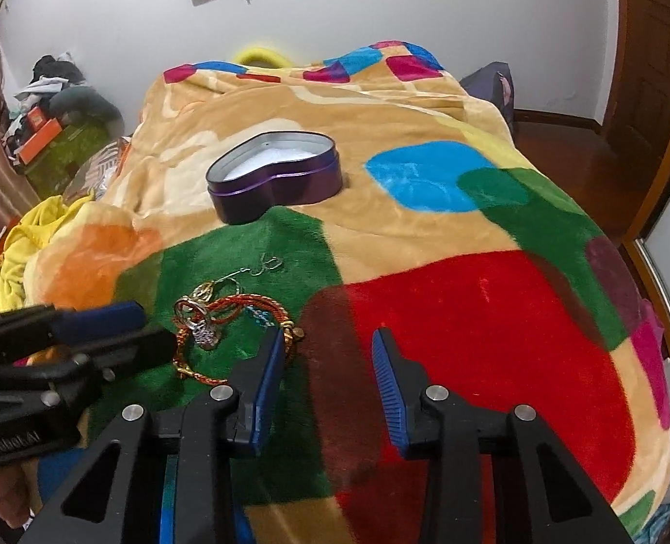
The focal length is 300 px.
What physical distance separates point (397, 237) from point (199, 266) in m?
0.13

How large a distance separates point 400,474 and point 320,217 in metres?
0.15

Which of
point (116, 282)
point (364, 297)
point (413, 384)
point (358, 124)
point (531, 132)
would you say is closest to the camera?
point (413, 384)

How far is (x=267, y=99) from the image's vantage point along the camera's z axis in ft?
1.09

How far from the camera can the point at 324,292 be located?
0.503 ft

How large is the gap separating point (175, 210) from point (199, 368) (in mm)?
158

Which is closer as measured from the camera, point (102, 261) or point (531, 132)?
point (102, 261)

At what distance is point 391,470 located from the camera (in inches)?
3.73

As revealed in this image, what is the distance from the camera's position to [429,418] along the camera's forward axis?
0.236 ft

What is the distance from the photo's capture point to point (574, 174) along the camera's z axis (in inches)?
41.19

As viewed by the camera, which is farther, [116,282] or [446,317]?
[116,282]

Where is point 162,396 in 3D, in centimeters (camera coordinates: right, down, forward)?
(-8.5, 6.3, 12.2)

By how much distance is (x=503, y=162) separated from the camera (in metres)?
0.22

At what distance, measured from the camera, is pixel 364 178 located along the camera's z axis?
0.22m

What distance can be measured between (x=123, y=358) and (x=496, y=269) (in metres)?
0.18

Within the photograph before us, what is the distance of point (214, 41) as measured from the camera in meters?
1.03

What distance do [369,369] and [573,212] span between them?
203 millimetres

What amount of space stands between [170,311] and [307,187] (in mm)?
122

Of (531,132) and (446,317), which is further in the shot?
(531,132)

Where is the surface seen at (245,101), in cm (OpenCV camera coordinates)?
(-11.6, -22.5, 33.6)

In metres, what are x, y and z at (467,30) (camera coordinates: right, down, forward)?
(0.646, -1.137, 0.970)

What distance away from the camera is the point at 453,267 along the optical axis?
0.14 metres

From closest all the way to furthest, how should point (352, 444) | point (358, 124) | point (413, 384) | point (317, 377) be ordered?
point (413, 384)
point (352, 444)
point (317, 377)
point (358, 124)
